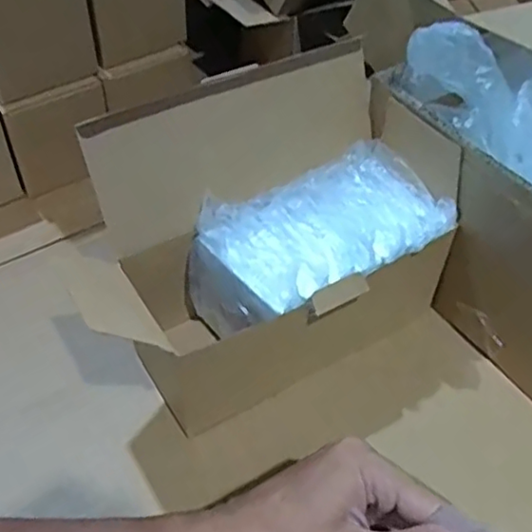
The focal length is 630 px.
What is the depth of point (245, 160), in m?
0.366
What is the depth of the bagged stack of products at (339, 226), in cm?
45.2
